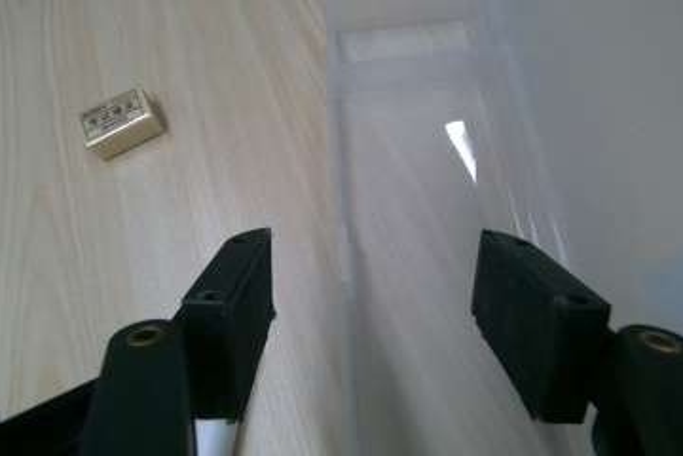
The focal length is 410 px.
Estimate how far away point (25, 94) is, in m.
0.216
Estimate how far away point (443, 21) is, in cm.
20.6
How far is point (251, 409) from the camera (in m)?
0.143
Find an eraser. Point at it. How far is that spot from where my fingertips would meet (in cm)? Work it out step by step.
Where the fingertips would meet: at (366, 251), depth ~ 11.2 cm
Eraser: at (122, 122), depth ~ 18.5 cm
Forward = object depth - fingertip depth = 18.5 - 11.2 = 7.3 cm
Right of the fingertips ~ -10.4 cm
Down from the fingertips ~ -5.4 cm
Straight-line distance = sqrt(forward**2 + right**2 + down**2) = sqrt(7.3**2 + (-10.4)**2 + (-5.4)**2) = 13.8 cm
